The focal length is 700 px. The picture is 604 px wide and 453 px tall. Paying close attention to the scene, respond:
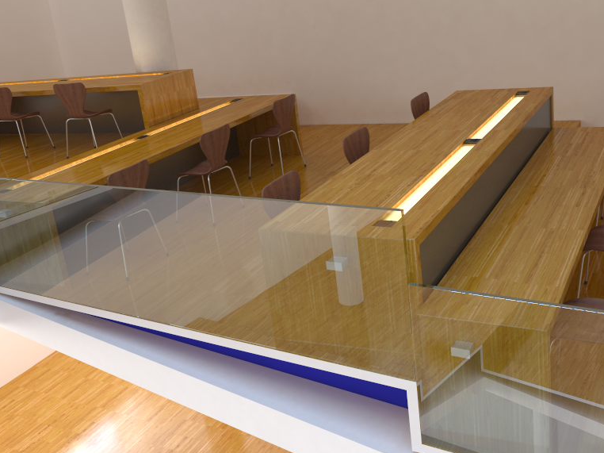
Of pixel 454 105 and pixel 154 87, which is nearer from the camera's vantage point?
pixel 454 105

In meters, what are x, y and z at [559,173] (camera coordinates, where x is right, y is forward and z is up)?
(1.62, 4.48, 0.34)

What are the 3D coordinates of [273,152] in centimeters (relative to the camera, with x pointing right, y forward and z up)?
(-29, 708, 75)

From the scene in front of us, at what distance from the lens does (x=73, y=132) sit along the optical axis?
7608 mm

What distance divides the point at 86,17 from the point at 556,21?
236 inches

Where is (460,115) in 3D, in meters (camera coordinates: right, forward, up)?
(1.11, 4.97, 0.78)

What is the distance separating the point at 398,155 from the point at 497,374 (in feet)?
5.64

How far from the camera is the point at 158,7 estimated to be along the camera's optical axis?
22.1 ft

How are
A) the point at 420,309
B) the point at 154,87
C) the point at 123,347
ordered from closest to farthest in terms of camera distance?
the point at 420,309 < the point at 123,347 < the point at 154,87

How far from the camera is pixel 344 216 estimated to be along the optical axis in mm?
2922

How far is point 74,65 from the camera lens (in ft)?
31.8

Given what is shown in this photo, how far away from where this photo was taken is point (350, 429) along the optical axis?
335cm

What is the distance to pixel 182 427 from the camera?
7701mm

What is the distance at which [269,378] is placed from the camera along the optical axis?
12.3 feet

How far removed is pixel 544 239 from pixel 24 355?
802 cm

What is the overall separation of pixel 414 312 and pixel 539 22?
15.7ft

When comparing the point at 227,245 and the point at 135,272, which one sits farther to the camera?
the point at 135,272

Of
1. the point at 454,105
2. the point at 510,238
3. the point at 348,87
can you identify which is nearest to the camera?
the point at 510,238

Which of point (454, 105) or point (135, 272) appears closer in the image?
point (135, 272)

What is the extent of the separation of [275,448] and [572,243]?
15.0 ft

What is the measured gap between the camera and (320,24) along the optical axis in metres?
7.73

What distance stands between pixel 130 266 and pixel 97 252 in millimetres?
254

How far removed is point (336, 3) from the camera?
7.56 m
